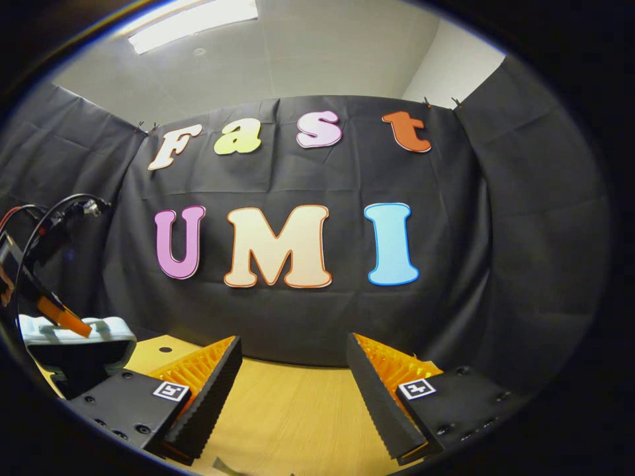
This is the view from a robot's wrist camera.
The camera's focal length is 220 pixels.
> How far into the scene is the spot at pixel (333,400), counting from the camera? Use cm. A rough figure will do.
Around 42 centimeters.
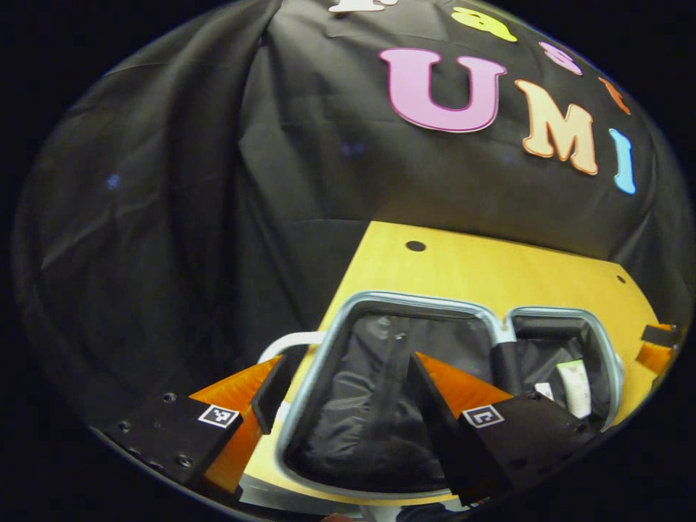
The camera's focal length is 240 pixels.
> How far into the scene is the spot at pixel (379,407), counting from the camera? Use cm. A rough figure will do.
Around 20 centimeters.
